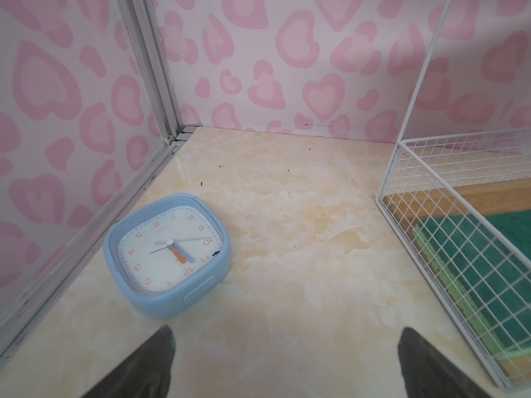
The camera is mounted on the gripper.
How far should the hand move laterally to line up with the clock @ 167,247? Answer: 10.2 cm to the left
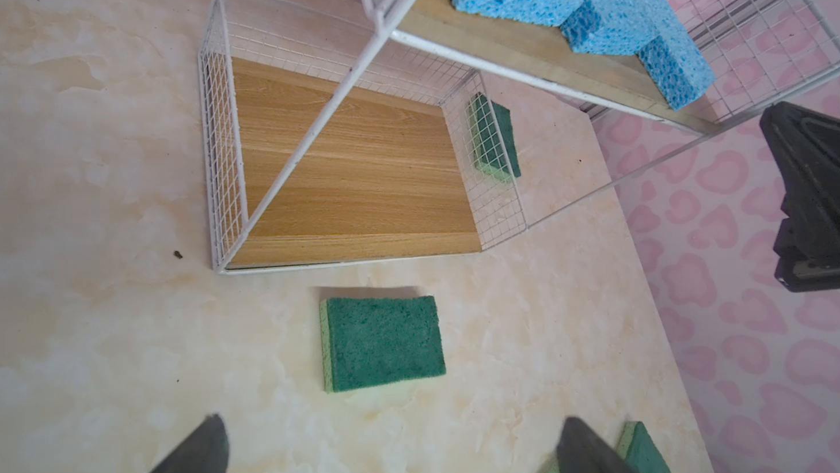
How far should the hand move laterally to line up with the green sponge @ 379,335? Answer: 1.2 cm to the left
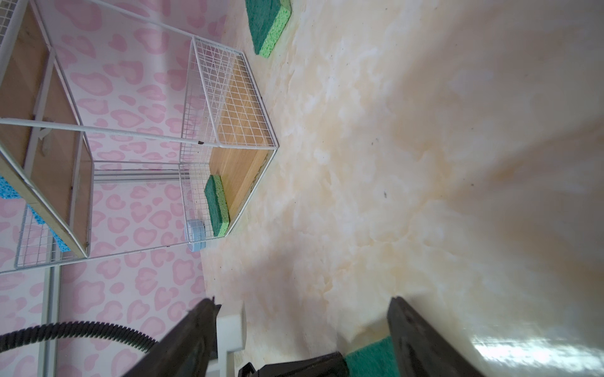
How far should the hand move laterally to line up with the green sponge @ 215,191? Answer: 18.8 cm to the left
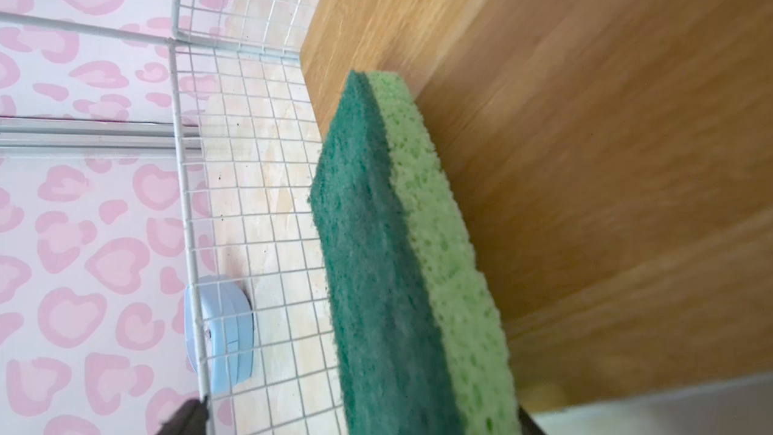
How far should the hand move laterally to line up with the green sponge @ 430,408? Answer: 1.6 cm to the right
